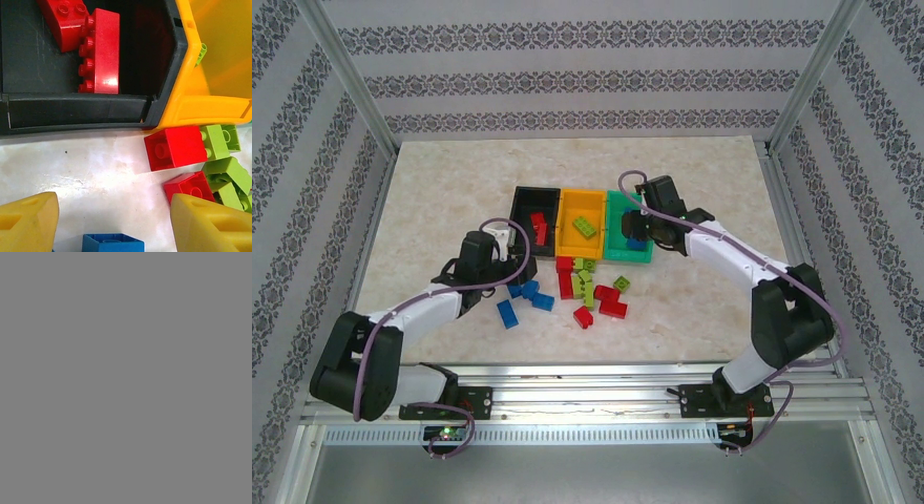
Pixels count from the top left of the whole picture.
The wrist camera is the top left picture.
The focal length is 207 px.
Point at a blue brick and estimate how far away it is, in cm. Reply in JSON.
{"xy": [112, 244], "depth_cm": 12.3}
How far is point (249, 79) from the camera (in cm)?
20.6
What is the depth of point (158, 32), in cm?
14.3
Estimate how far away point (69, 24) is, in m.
0.168
